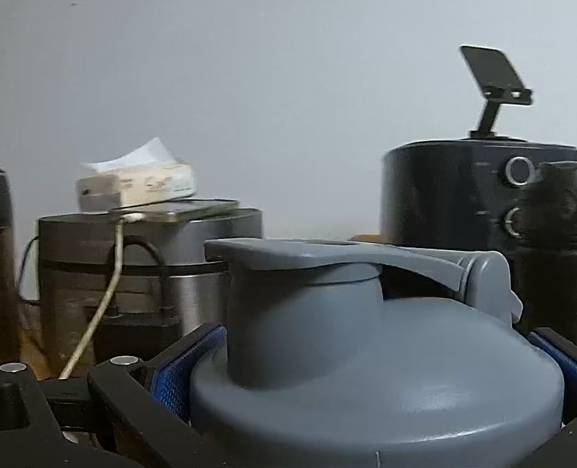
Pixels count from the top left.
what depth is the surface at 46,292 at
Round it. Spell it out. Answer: Fifty centimetres.
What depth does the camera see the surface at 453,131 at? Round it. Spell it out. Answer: Ninety-seven centimetres.
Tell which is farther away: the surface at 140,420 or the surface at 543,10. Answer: The surface at 543,10.
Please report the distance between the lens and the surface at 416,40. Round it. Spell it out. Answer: Ninety-seven centimetres.
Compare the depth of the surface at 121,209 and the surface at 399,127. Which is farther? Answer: The surface at 399,127.
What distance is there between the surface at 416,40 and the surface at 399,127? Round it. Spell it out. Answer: Nineteen centimetres.
